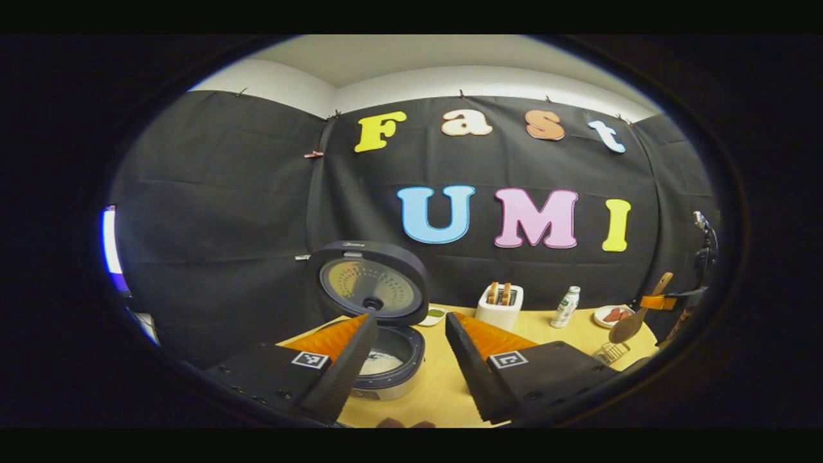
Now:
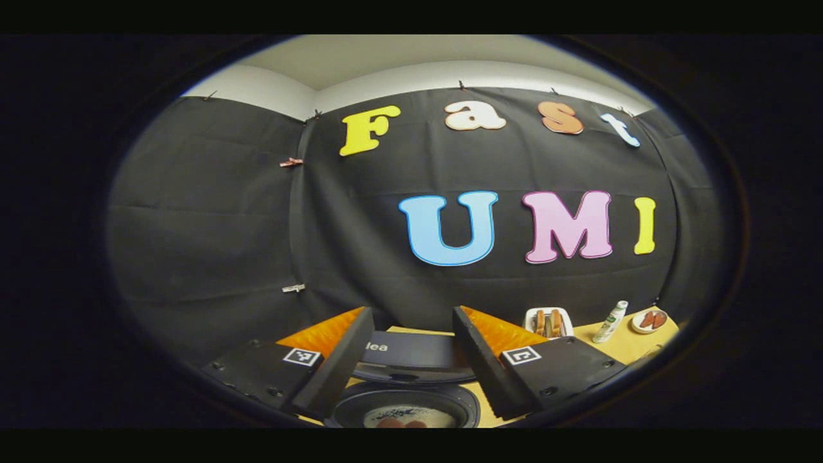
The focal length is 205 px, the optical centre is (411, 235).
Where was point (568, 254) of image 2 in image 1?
[533, 242]
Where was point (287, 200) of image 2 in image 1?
[308, 184]
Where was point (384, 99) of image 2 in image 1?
[394, 104]
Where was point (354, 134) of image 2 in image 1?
[367, 134]
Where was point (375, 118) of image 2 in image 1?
[385, 121]
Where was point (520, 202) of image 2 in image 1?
[493, 195]
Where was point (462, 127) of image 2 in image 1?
[454, 132]
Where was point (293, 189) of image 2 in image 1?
[314, 176]
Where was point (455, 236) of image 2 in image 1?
[438, 219]
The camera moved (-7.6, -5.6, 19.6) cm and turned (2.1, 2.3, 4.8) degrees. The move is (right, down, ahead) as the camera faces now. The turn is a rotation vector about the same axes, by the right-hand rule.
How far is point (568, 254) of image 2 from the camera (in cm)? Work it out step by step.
Match in image 1: (533, 242)
Lens distortion: too large to triangulate
Depth ≈ 57.9 cm
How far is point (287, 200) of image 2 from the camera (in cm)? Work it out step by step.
Match in image 1: (308, 184)
Lens distortion: too large to triangulate
Depth ≈ 84.6 cm
